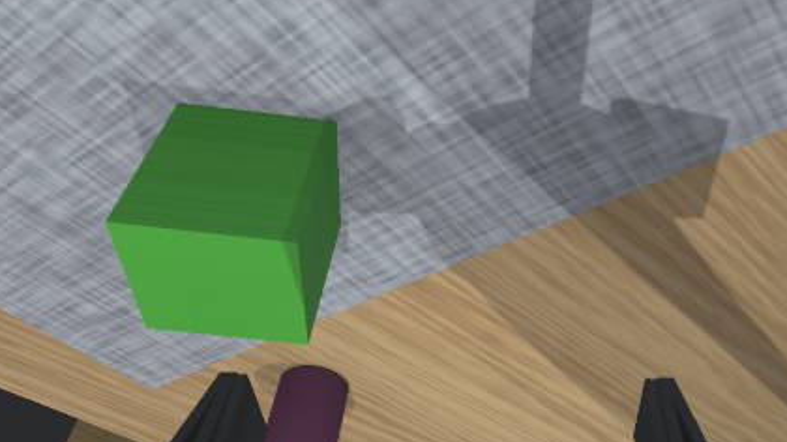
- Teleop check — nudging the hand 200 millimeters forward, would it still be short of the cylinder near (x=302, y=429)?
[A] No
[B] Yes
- [A] No
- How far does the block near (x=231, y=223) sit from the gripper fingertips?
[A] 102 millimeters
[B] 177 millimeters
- [A] 102 millimeters
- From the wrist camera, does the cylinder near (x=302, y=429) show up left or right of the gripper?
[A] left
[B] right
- [A] left
